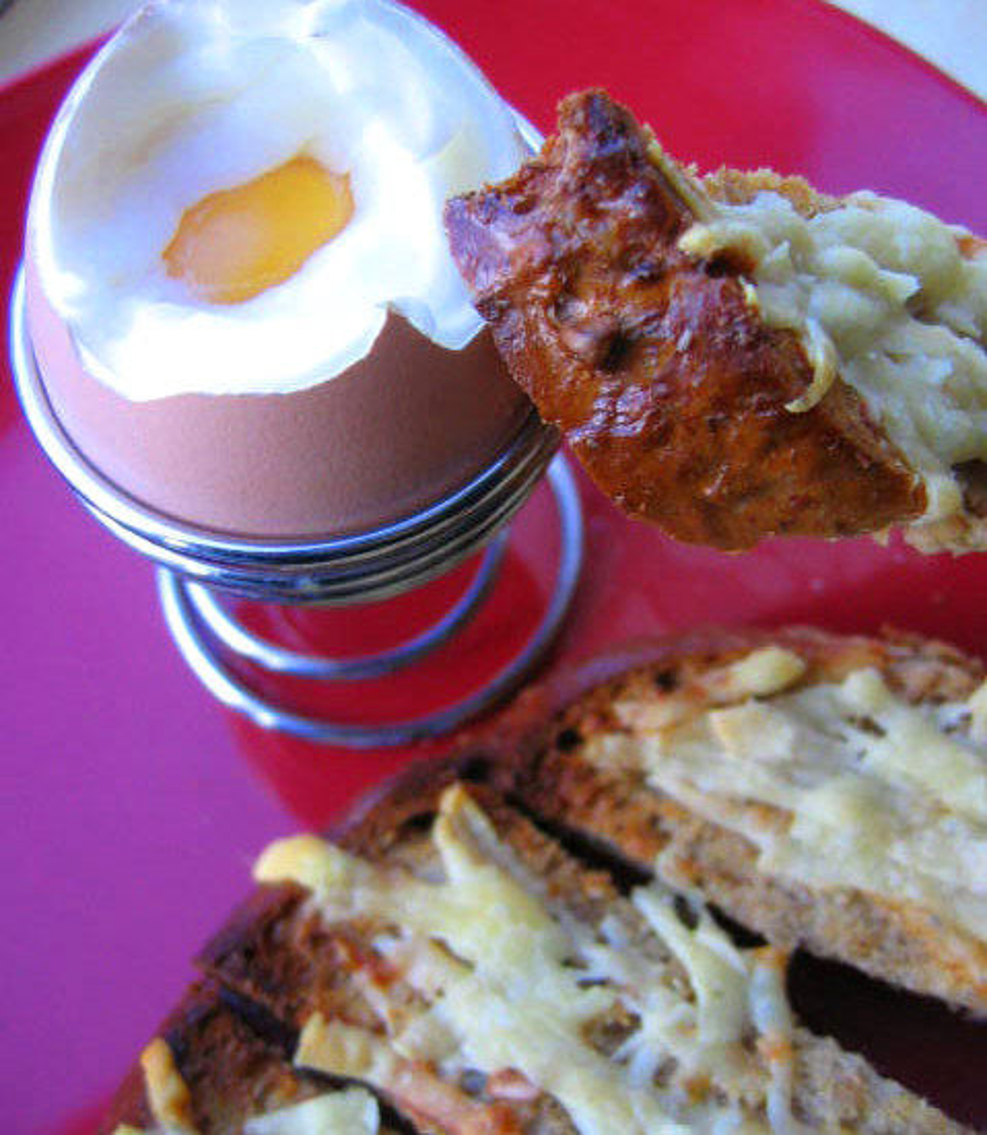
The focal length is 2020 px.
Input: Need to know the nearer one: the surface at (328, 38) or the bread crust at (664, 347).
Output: bread crust at (664, 347)
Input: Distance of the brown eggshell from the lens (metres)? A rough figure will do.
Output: 0.17
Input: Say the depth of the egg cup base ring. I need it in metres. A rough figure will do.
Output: 0.21
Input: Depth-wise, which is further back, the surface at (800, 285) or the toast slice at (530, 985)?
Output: toast slice at (530, 985)
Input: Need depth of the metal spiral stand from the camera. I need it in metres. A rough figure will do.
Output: 0.18
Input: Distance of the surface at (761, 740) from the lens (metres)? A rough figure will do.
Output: 0.19
